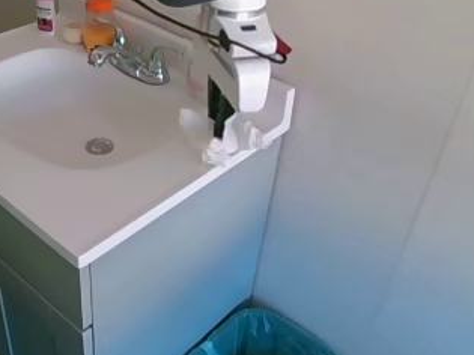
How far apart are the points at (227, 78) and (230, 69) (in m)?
0.014
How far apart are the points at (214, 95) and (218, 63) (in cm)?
7.5
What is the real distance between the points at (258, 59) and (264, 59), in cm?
0.8
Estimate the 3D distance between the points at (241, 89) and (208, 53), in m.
0.128
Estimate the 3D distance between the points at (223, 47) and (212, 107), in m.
0.159
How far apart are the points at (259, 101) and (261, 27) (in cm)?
9.6
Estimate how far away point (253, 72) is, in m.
0.763
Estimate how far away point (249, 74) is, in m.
0.762
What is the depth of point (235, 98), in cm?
78.6
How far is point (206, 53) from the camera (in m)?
0.881
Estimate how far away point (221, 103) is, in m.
0.863
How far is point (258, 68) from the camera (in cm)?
76.3
